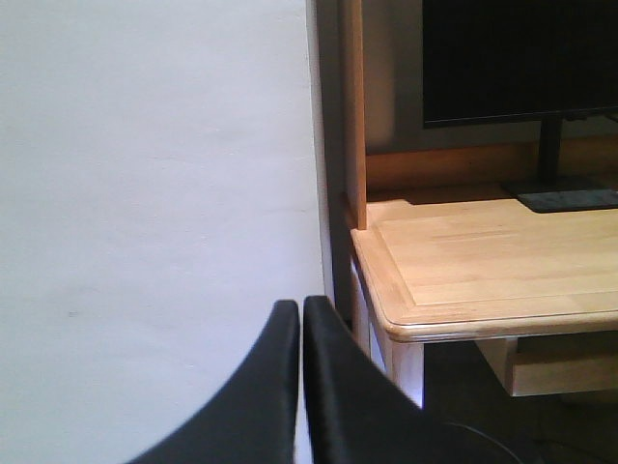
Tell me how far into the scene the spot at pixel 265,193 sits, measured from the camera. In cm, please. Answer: ~81.0 cm
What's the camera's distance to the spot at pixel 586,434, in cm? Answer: ~119.8 cm
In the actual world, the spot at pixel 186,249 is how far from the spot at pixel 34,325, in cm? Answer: ~32.7 cm
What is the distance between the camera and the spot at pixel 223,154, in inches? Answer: ~31.0 in
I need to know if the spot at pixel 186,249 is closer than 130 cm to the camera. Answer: yes
